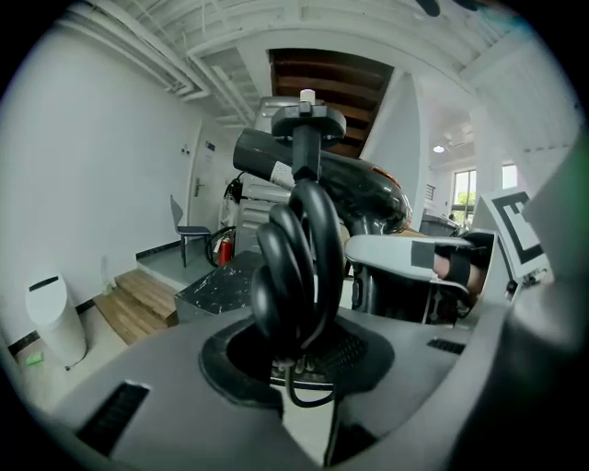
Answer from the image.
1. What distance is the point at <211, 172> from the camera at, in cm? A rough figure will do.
Roughly 230 cm.
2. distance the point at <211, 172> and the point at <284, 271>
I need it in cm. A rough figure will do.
Roughly 298 cm.
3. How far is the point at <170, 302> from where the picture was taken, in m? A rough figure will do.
Roughly 0.98 m.
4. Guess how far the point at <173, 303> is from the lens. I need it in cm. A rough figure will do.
Roughly 98 cm.
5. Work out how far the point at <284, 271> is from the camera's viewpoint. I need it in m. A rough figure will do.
Roughly 0.07 m.
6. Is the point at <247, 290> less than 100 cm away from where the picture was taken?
Yes.
